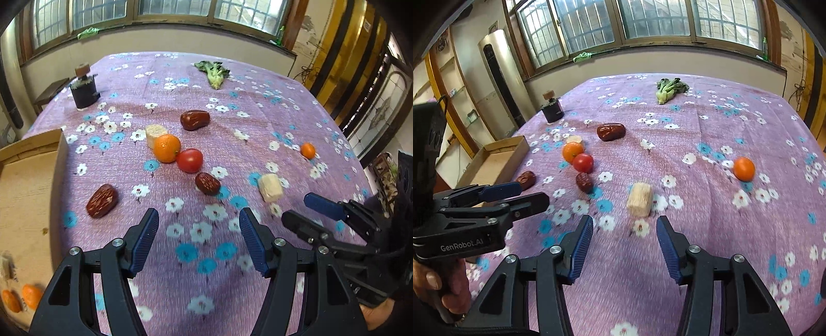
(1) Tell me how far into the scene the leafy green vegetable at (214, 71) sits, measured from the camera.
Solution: 36.9 cm.
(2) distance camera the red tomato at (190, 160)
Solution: About 18.9 cm.
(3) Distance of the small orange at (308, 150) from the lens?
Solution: It's 24.8 cm away.
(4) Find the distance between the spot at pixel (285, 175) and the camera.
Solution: Estimated at 22.4 cm.
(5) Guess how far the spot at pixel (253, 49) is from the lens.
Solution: The spot at pixel (253, 49) sits about 94.8 cm away.
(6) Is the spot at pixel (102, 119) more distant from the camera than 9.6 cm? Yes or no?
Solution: yes
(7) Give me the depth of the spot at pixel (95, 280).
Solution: Close to 10.9 cm.
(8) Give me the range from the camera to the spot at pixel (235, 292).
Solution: It's 12.5 cm away.
